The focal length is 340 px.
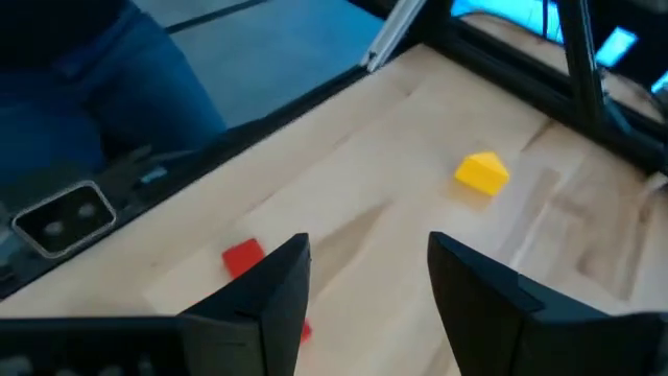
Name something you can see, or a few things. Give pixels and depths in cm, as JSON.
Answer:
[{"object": "red bar", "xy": [244, 258], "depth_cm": 23.3}, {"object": "yellow block", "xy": [481, 172], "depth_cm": 29.8}]

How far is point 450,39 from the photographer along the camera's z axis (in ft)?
1.43

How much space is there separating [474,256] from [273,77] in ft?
4.97

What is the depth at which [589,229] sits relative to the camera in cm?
30.4

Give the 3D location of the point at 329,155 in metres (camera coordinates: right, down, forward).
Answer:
(-0.010, -0.031, 0.307)

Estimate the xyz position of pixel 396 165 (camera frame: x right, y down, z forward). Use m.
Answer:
(0.051, -0.022, 0.312)

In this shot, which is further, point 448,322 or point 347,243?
point 347,243

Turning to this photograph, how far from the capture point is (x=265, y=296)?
0.216ft

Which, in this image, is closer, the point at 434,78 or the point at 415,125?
the point at 415,125

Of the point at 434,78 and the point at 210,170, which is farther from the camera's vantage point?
the point at 434,78

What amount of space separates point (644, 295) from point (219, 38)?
1.75 metres

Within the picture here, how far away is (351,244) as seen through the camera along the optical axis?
0.846 feet

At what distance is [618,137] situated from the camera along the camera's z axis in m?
0.36

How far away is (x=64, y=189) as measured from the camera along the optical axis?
0.629 feet

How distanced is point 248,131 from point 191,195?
0.08 m

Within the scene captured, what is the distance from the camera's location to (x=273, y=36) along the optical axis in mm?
1668

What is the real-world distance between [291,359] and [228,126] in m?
0.26

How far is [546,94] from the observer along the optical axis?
0.40 meters
